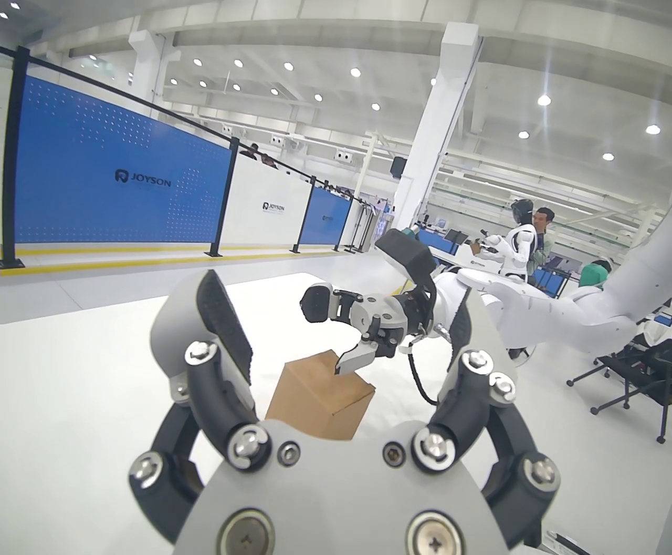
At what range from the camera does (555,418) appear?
1732 mm

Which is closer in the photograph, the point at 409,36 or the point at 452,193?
the point at 409,36

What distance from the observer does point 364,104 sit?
5847 millimetres

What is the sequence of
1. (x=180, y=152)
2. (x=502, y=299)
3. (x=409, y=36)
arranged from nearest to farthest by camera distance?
(x=502, y=299), (x=180, y=152), (x=409, y=36)

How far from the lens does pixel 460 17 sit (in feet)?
11.655

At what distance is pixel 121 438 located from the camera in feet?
0.764

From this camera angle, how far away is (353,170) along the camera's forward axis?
6.185m

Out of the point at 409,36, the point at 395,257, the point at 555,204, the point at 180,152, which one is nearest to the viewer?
the point at 395,257

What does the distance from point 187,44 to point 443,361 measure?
8.469m

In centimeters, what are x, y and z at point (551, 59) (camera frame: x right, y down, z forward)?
(342.0, -358.6, 367.5)

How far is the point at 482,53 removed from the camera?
413.1 centimetres

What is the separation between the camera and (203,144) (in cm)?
210.1

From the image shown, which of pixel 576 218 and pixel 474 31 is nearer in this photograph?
pixel 474 31

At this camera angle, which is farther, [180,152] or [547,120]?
[547,120]

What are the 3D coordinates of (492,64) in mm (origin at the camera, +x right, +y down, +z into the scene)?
(2666, -3802, 4191)

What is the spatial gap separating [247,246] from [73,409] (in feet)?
9.875

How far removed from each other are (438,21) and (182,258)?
5087mm

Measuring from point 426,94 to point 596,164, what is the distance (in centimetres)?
394.6

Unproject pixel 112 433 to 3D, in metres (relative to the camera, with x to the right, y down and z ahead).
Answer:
(-0.230, 0.155, 0.234)

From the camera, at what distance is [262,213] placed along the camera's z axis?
10.006 feet

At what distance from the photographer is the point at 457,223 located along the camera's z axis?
595.5 centimetres

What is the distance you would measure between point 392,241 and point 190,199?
2501 mm

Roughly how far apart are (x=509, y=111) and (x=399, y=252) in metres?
6.719
